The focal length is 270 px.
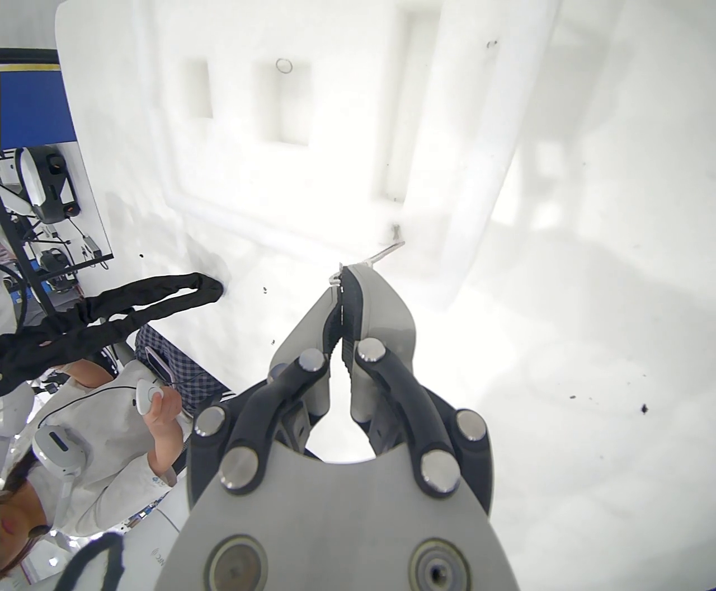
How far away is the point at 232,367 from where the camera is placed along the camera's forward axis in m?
0.47

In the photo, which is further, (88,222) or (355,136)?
(88,222)

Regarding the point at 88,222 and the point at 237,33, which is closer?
the point at 237,33

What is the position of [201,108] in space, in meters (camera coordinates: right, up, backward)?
(-0.120, 0.144, -0.212)

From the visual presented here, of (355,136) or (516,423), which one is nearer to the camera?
(355,136)

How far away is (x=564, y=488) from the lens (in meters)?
0.21

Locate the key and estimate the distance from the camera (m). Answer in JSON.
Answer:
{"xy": [386, 253], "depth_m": 0.166}

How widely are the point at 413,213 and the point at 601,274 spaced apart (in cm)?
11.5

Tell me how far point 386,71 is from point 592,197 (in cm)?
12.8

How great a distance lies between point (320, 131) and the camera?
16.8 centimetres

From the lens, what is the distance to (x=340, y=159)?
169mm

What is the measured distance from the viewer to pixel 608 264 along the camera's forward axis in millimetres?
140

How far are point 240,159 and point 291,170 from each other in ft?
0.17

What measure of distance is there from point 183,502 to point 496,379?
54.5 centimetres

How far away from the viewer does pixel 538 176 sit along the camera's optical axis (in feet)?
0.46

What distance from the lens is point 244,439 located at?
62 mm

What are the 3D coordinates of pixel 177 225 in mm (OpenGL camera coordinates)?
(-238, 81, -367)

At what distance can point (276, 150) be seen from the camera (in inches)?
7.53
